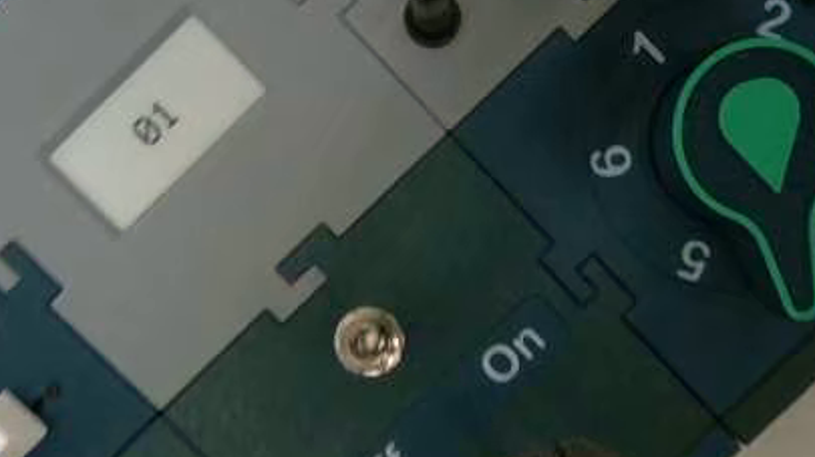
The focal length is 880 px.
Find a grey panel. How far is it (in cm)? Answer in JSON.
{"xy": [17, 81], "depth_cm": 20.5}
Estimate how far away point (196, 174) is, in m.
0.211
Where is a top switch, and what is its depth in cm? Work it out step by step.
Position in the image: (369, 345)
Edge pixels: (335, 342), (405, 342)
Size in pixels = 405 - 335 = 70 px
Physical size ≈ 1.7 cm
Depth = focal length * physical size / size in pixels = 880 * 1.7 / 70 = 21.4 cm
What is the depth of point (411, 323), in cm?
21.8
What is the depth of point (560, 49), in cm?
21.2
